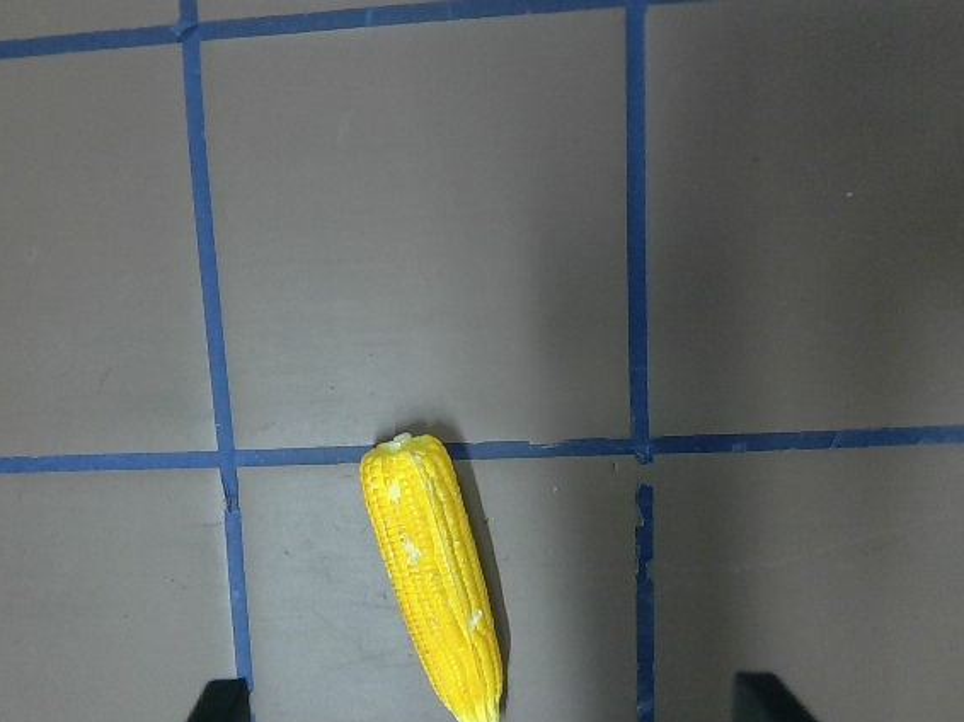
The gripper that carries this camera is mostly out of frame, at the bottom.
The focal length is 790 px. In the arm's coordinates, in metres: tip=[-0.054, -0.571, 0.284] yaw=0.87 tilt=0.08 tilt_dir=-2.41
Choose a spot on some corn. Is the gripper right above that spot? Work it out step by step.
Corn: at (409, 481)
Spot straight below the gripper: (488, 461)
Gap right in the picture ≈ -0.041 m
Gap up in the picture ≈ -0.002 m
Picture right, in the arm's axes = (cos(yaw), sin(yaw)) = (cos(0.87), sin(0.87)) = (0.645, 0.764)
Picture up, in the arm's axes = (-sin(yaw), cos(yaw)) = (-0.764, 0.645)
Move = gap right × picture right + gap up × picture up = -0.041 × (0.645, 0.764) + (-0.002) × (-0.764, 0.645) = (-0.025, -0.033) m
New position = tip + move = (-0.054, -0.571) + (-0.025, -0.033) = (-0.079, -0.604) m
Length of the move = √((-0.025)² + (-0.033)²) = 0.041 m
Lined up (within 0.02 m)? 0.041 ≥ 0.02, so no
